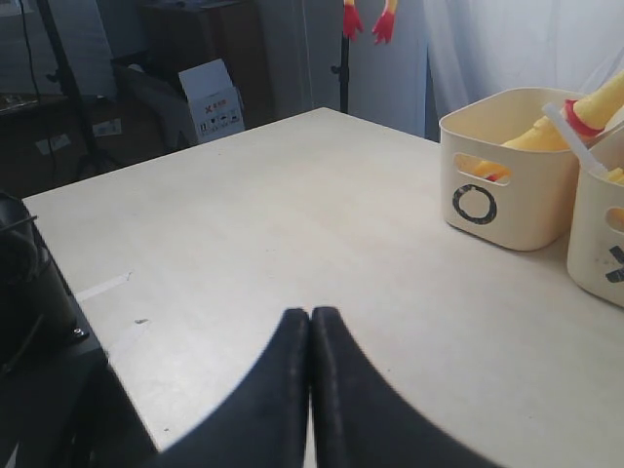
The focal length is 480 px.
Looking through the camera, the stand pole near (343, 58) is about 124 centimeters away.
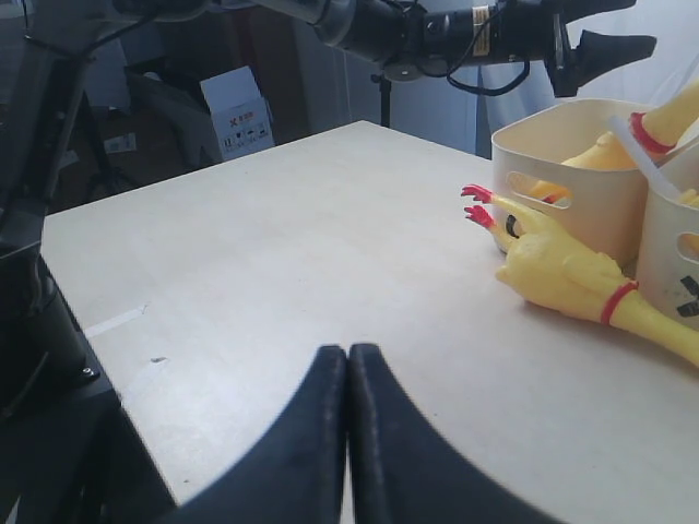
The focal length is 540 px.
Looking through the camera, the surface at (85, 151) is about 179 centimeters away.
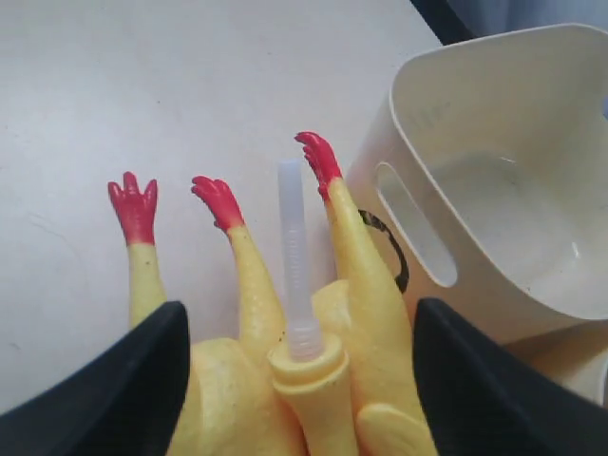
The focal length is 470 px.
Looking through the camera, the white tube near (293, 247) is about 23 centimeters away.
